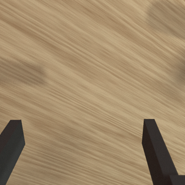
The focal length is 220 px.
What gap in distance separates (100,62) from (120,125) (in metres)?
0.069

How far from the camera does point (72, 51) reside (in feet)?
0.622

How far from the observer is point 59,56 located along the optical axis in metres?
0.189

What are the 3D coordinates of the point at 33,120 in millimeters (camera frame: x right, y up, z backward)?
(-54, -26, -208)

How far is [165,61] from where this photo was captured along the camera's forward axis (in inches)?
8.05

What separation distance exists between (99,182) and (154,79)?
0.126m

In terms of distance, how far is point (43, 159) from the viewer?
22.5 centimetres

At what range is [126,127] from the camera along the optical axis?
225 mm

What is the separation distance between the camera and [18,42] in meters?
0.181

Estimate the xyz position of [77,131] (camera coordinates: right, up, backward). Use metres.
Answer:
(-0.014, -0.038, -0.219)

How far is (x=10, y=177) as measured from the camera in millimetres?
227

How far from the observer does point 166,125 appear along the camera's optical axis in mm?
231

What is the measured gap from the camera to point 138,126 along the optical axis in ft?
0.743

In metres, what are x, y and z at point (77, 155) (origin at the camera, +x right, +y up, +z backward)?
(-0.015, -0.064, -0.229)

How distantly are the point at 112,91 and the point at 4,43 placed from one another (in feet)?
0.327
